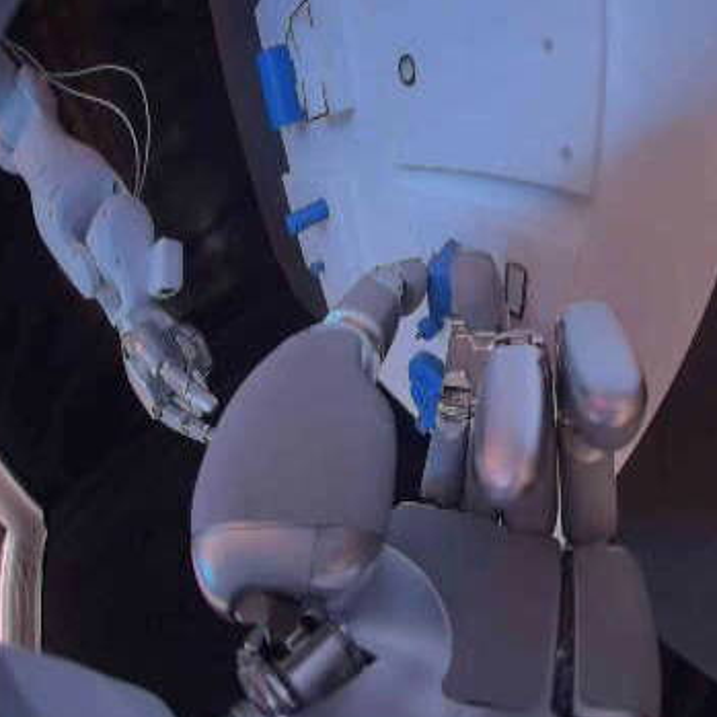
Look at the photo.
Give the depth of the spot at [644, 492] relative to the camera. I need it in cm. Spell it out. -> ten centimetres
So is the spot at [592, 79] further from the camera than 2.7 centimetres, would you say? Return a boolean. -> true
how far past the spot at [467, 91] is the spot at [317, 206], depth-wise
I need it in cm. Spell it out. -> fourteen centimetres
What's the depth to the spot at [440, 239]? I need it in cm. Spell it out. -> fifteen centimetres
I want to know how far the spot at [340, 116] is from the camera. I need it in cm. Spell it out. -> seventeen centimetres
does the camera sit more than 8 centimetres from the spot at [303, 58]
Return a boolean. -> true
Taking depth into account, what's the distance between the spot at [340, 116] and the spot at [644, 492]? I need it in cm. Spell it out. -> twenty-seven centimetres
